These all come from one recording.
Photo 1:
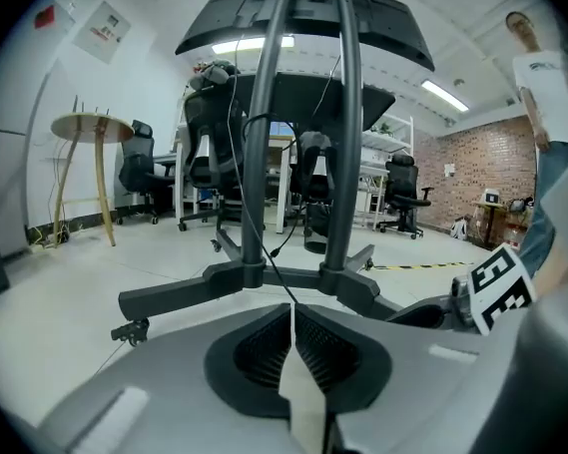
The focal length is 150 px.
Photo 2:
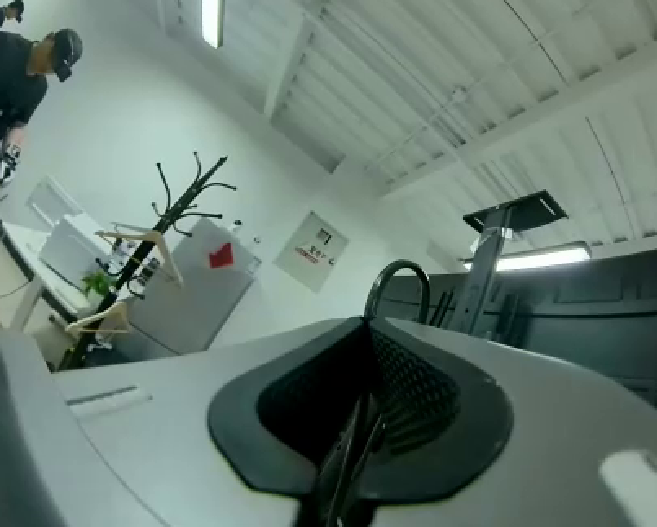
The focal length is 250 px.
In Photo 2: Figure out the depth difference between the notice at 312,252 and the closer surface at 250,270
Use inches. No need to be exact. 21 inches
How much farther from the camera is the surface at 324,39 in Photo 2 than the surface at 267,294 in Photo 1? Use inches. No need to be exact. 34 inches
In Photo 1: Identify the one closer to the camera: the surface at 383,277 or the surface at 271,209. The surface at 383,277
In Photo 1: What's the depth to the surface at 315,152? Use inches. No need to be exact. 43 inches
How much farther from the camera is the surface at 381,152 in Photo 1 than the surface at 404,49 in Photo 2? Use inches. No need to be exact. 44 inches
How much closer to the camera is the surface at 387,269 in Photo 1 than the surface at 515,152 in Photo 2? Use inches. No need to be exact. 25 inches
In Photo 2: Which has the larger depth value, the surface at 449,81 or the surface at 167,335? The surface at 167,335
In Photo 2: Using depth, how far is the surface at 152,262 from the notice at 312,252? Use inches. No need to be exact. 53 inches
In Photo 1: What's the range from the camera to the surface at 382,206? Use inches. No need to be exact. 84 inches
